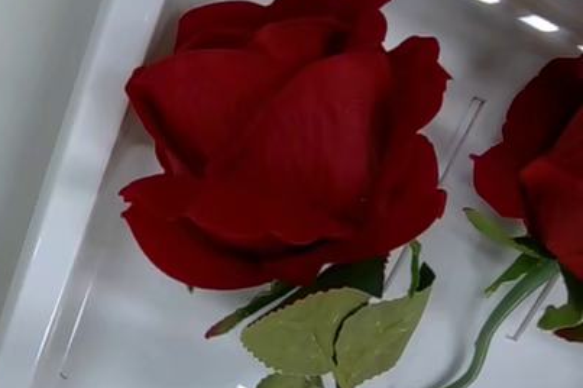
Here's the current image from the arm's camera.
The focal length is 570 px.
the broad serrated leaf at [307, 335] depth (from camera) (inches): 6
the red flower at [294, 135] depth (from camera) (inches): 5
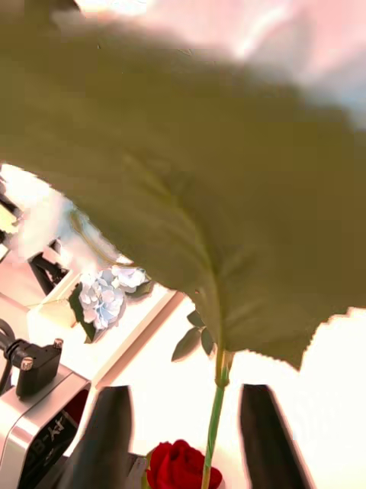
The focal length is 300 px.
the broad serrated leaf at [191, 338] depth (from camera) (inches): 21
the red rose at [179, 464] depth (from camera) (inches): 14
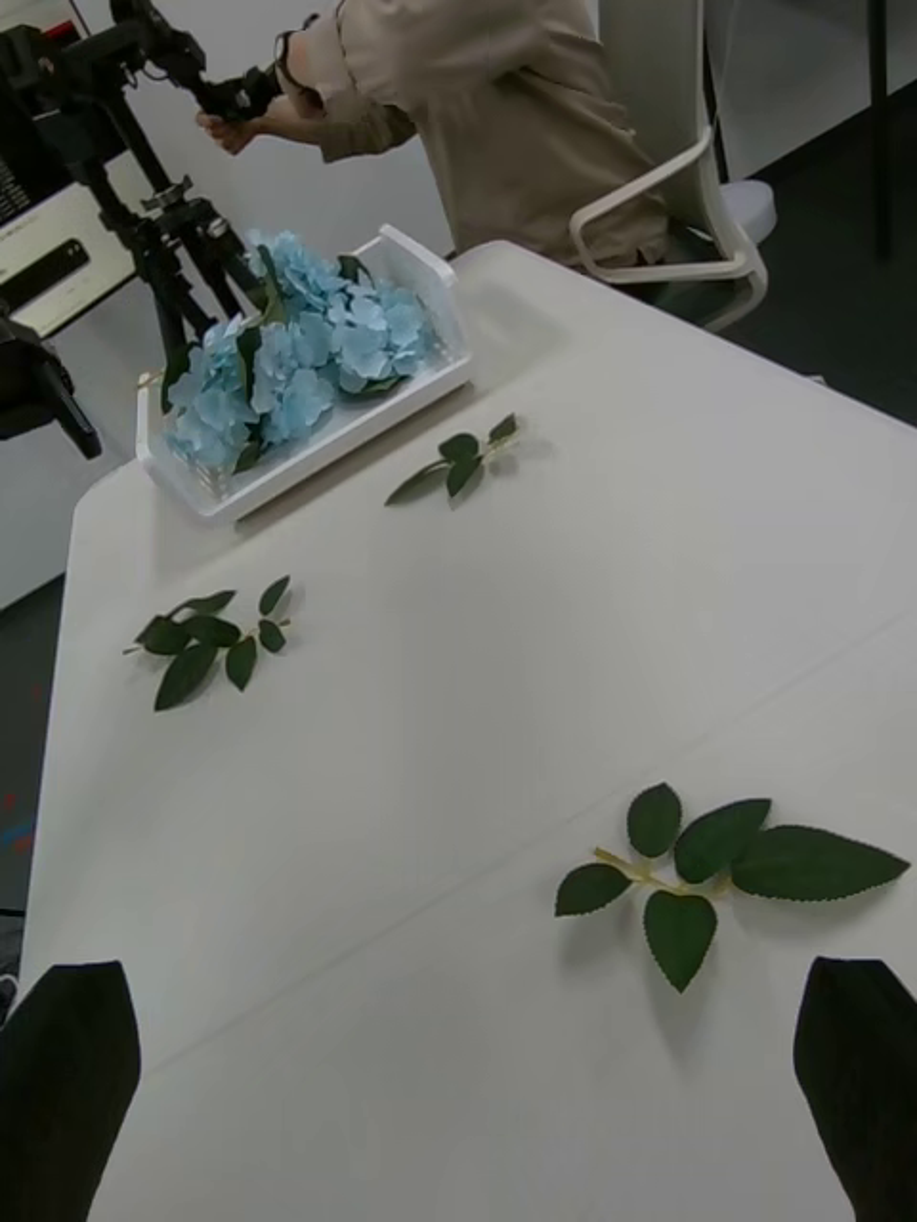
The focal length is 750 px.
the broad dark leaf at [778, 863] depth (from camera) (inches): 14
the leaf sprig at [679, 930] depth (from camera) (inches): 13
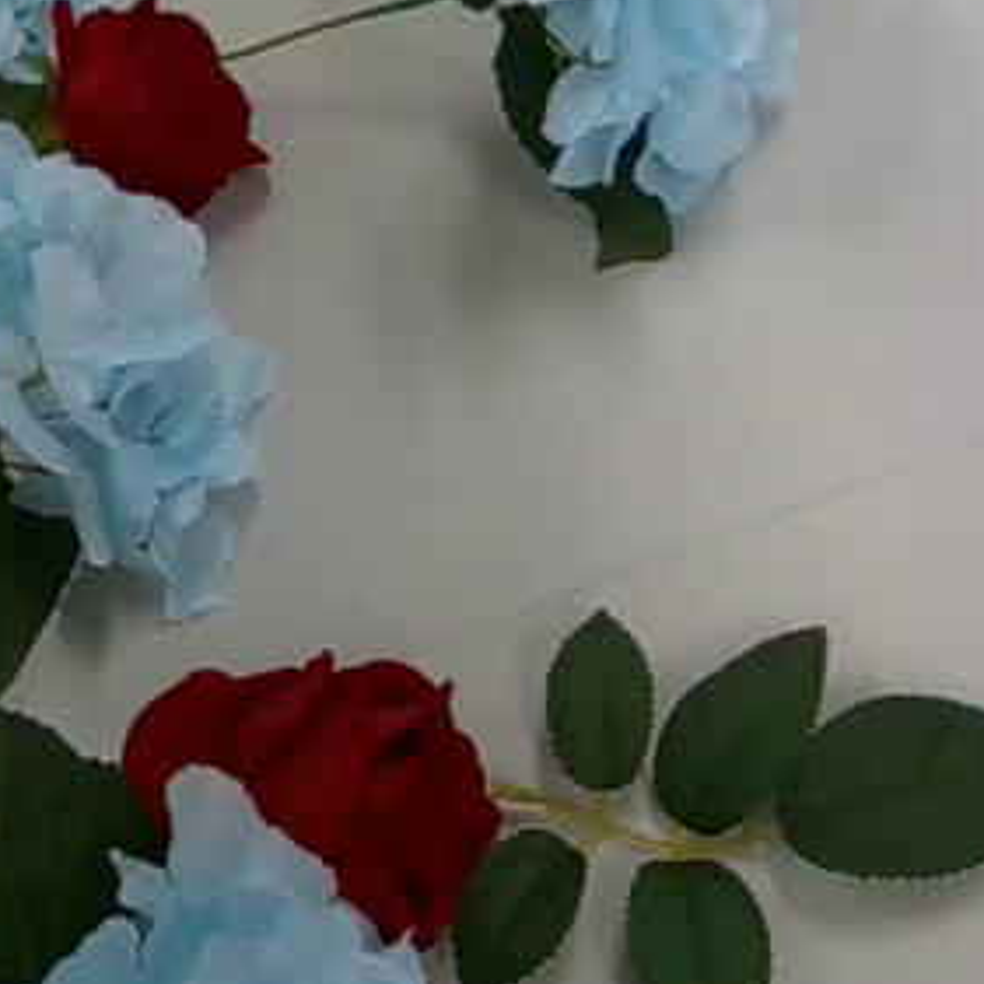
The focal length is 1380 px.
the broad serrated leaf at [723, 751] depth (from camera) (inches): 14
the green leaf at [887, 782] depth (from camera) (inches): 13
